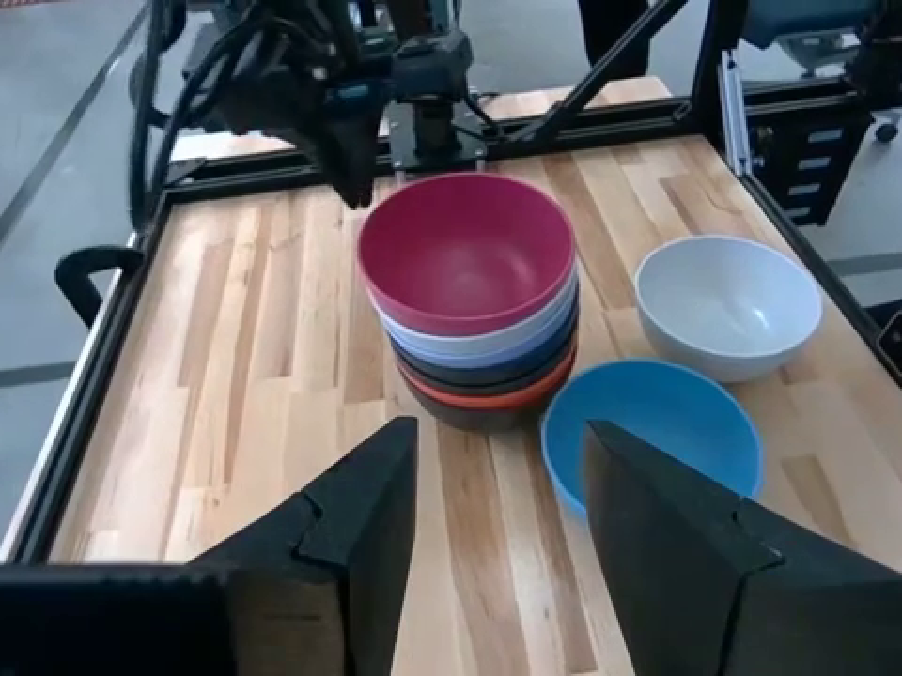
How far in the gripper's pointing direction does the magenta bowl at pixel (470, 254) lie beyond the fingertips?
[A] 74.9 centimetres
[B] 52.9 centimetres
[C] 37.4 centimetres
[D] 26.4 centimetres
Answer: C
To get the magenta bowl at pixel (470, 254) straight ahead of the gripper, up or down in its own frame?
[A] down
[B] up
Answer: A
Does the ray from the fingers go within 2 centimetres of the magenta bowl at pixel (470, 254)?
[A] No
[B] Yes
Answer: A
